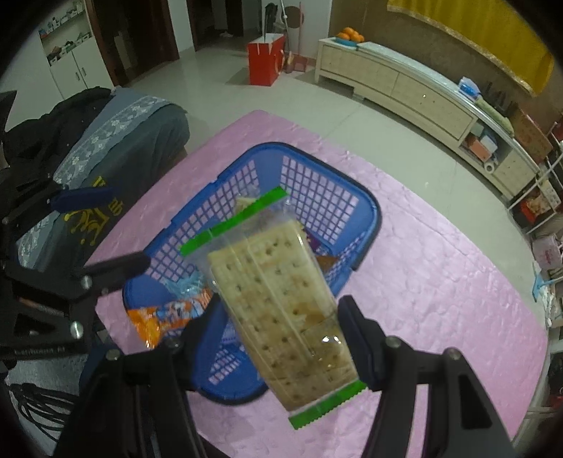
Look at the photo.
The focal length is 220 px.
Out of the surface at <366, 396> and the surface at <292, 314>, which one is the farther away? Reply in plain English.
Answer: the surface at <366, 396>
Determine the distance from the surface at <366, 396> to the surface at <279, 107>. (in cm) Reply in plain English.
Answer: About 141.8 centimeters.
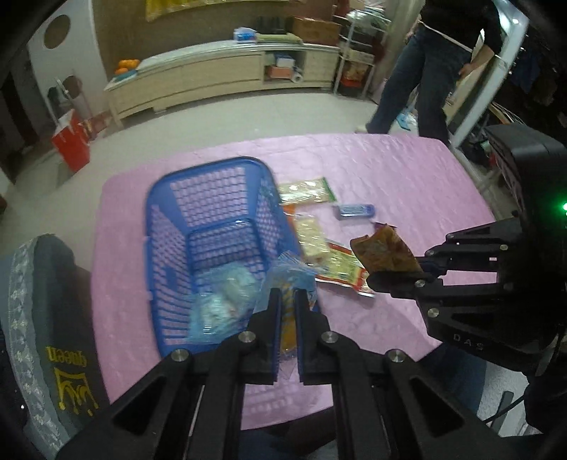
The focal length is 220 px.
Out of the surface at <323, 124> and the surface at <259, 361>, which one is the farther away? Reply in plain English.
Answer: the surface at <323, 124>
Determine the distance from the surface at <292, 176> to the surface at <260, 76>. (in cm) Reply in plain English.
Answer: About 130.5 centimeters.
